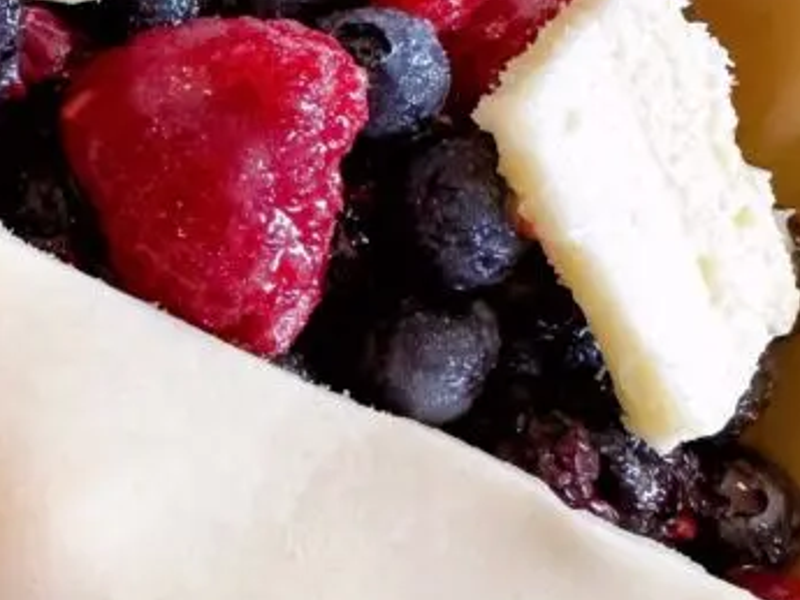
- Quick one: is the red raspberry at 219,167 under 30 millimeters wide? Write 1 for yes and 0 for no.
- 1
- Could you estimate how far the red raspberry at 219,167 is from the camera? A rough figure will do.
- approximately 24 centimeters
